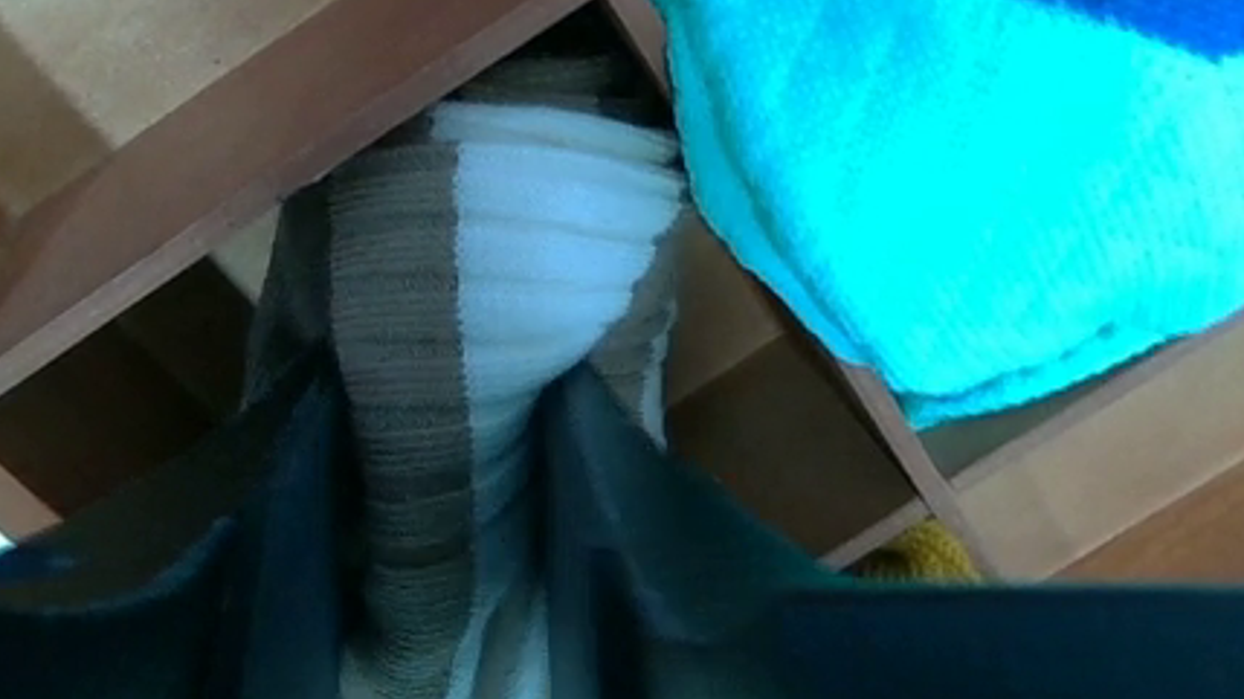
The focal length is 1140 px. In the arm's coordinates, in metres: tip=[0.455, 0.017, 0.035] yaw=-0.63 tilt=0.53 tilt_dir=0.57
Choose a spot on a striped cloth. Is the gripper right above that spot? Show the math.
Striped cloth: pixel (488, 247)
Spot straight below the gripper: (455, 359)
Gap right in the picture ≈ 0.001 m
Gap up in the picture ≈ 0.024 m
Picture right, in the arm's axes = (cos(yaw), sin(yaw)) = (cos(-0.63), sin(-0.63)) = (0.808, -0.589)
Picture up, in the arm's axes = (-sin(yaw), cos(yaw)) = (0.589, 0.808)
Move = gap right · picture right + gap up · picture up = 0.001 · (0.808, -0.589) + 0.024 · (0.589, 0.808) = (0.015, 0.019) m
Goal = tip + move = (0.455, 0.017) + (0.015, 0.019) = (0.470, 0.036) m
Distance to move = √(0.015² + 0.019²) = 0.024 m
Lined up (within 0.02 m)? 0.024 ≥ 0.02, so no
